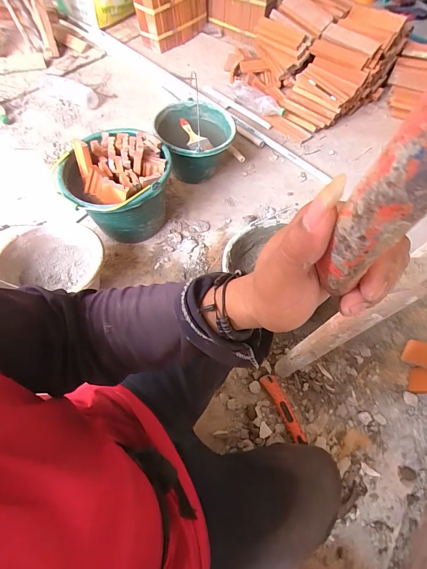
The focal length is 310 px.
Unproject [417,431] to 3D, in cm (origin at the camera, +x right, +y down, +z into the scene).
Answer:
(48.4, 34.7, 72.9)

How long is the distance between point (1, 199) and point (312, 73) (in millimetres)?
1270

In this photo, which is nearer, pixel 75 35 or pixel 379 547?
pixel 379 547

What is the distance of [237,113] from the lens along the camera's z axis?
1.276 m

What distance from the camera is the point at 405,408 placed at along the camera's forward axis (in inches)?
29.60

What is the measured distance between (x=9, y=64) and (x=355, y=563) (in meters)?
2.097

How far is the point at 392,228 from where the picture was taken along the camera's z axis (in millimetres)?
112

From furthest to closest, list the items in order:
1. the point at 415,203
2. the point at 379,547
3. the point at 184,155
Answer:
the point at 184,155 → the point at 379,547 → the point at 415,203

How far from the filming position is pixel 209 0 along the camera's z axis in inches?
59.52

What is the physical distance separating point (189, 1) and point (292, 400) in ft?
5.763

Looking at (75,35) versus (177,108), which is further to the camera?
(75,35)

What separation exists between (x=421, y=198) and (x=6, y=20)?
2.382 metres

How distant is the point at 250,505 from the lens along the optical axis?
1.508 ft

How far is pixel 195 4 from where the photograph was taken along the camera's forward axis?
4.755ft

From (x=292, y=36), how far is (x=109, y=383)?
1.398m

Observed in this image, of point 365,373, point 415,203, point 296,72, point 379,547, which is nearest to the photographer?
point 415,203

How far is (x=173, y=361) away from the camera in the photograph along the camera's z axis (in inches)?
12.28

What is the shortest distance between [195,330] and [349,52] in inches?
58.48

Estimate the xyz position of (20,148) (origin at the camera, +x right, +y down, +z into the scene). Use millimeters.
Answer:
(-741, -522, 1182)

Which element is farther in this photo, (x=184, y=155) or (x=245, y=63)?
(x=245, y=63)

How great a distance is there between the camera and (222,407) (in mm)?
744

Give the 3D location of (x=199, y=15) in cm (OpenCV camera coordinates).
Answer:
(-6.6, -127.4, 146.0)

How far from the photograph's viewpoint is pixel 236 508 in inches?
17.91
